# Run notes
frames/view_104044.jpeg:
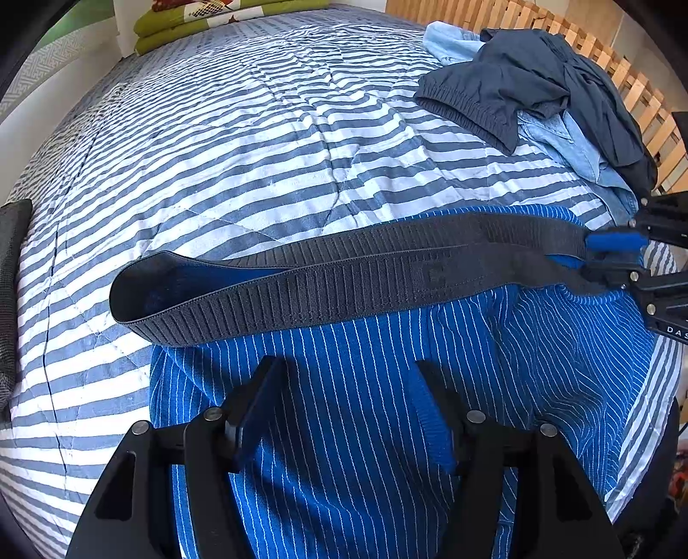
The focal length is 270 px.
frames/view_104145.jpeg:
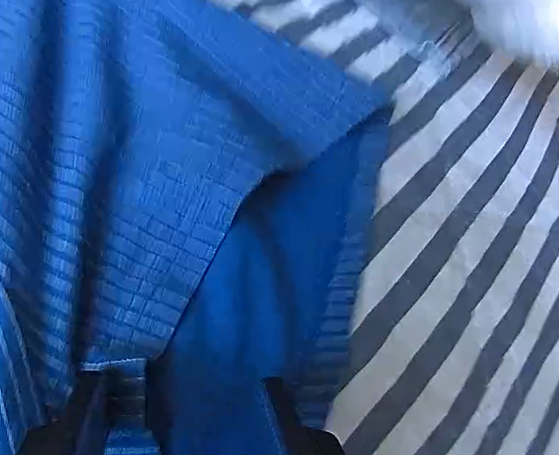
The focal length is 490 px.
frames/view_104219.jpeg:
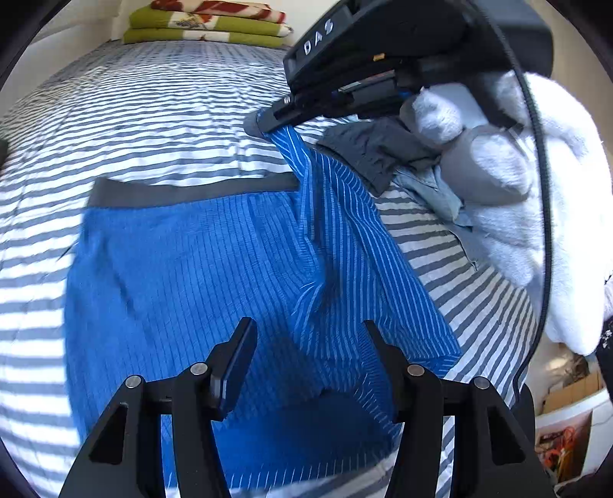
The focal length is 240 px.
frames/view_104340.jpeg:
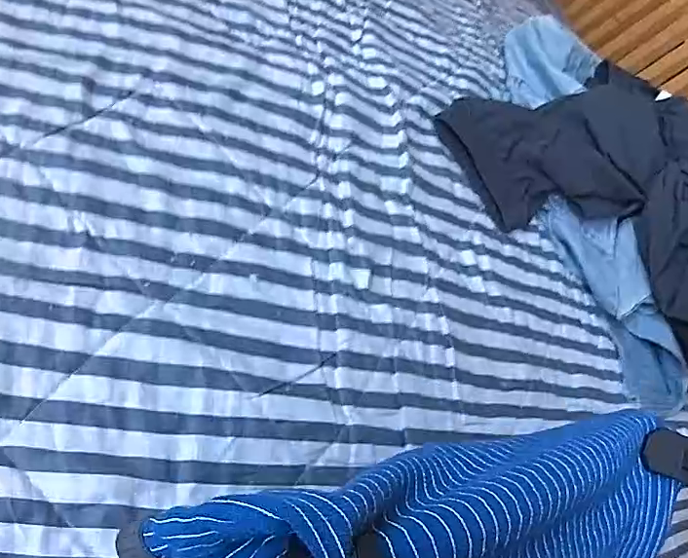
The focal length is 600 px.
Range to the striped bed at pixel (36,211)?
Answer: Approximately 288 mm.
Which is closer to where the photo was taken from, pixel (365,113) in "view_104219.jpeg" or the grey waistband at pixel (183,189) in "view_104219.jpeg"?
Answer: Pixel (365,113) in "view_104219.jpeg".
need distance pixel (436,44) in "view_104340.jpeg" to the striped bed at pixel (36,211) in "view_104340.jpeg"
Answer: Approximately 488 mm.
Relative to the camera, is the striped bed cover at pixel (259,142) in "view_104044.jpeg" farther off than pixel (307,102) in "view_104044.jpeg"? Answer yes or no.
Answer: No.
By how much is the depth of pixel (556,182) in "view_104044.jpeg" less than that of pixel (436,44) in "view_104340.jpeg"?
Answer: 441 mm.
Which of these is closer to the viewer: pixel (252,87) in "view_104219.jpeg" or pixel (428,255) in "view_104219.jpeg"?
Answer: Pixel (428,255) in "view_104219.jpeg".
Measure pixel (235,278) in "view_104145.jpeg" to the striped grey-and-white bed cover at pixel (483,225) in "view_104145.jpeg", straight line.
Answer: Approximately 124 mm.
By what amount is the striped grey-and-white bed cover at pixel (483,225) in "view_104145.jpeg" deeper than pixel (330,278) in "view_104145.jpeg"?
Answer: Approximately 47 mm.
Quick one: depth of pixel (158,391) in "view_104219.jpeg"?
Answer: Approximately 64 mm.
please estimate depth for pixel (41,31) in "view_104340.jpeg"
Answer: Approximately 341 mm.
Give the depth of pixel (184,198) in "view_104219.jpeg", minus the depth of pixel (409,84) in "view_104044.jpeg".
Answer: -33 mm.
